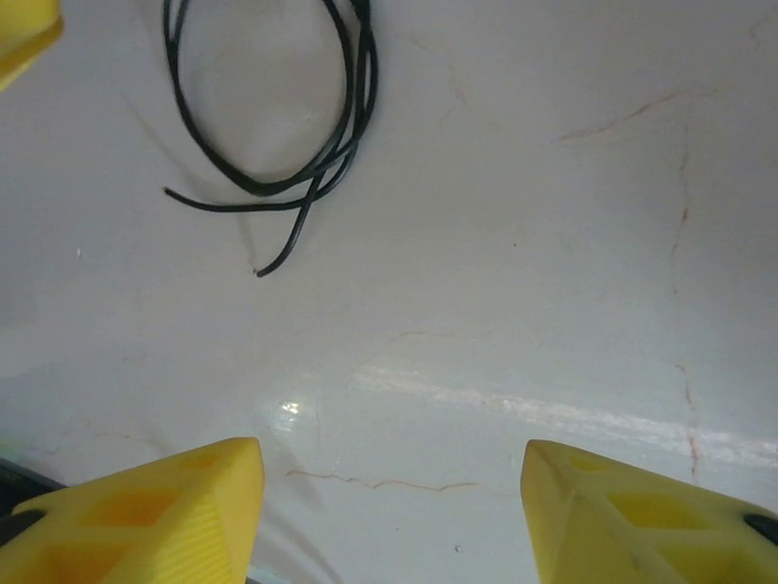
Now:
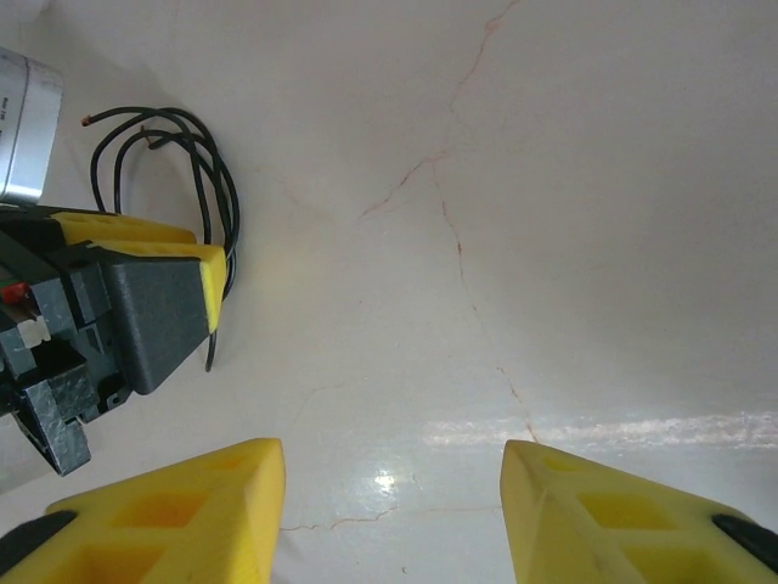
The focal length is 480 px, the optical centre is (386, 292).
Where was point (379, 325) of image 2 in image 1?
[531, 279]
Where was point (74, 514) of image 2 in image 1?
on the gripper
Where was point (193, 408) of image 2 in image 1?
[221, 313]
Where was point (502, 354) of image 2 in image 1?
[690, 352]
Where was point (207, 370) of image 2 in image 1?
[259, 275]
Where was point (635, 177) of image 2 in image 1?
out of view
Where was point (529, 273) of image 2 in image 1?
[771, 269]
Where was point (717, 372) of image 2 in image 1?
out of view
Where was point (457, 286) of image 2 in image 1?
[662, 260]
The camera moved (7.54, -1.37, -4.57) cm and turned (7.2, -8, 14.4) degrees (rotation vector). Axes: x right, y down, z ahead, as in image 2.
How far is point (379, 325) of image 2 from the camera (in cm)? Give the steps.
In image 1: (531, 279)
Lens distortion: small
Without the rotation = (531, 279) rotated by (-7.2, 8, -14.4) degrees = (607, 293)
Parallax in x = 607 - 379 = 228 px
Pixels from centre = 607 - 386 = 221 px
Depth = (focal length × move right - pixels from centre × move ahead) / parallax = (480 × 7.54 - 221 × (-4.57)) / 228 = (3619.2 - (-1009.97)) / 228 = 4629.17 / 228 = 20.3 cm
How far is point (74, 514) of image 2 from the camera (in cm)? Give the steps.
In image 1: it moves with the camera, so can't triangulate
Depth by eye ≈ 6.4 cm
